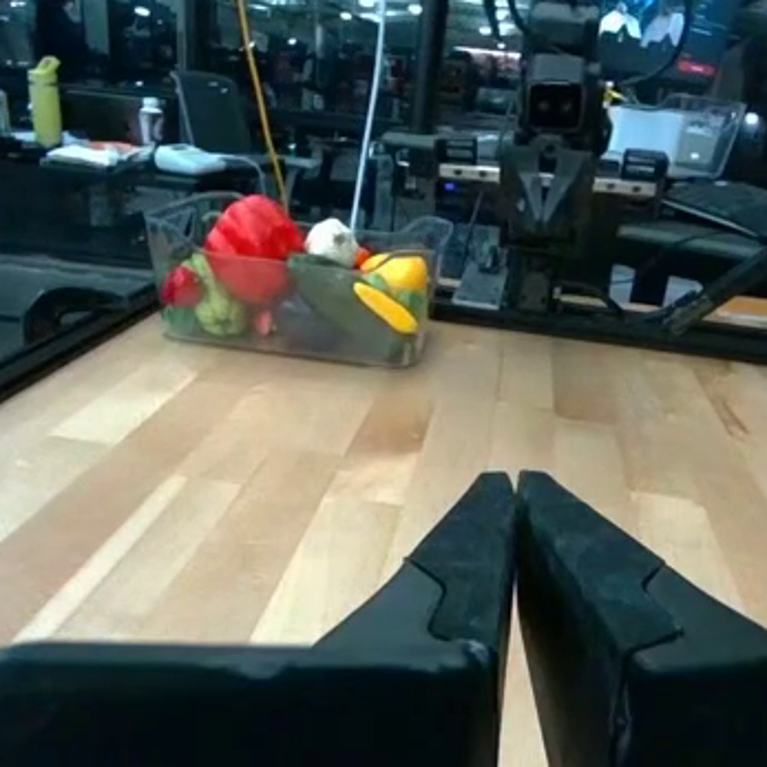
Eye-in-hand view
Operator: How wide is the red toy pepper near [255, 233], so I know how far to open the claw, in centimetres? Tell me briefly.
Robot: To fit around the red toy pepper near [255, 233], the fingers should spread 8.3 cm.
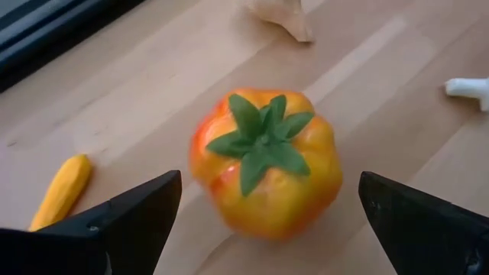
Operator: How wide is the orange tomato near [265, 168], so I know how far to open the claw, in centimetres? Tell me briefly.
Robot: To fit around the orange tomato near [265, 168], the fingers should spread 6.3 cm.
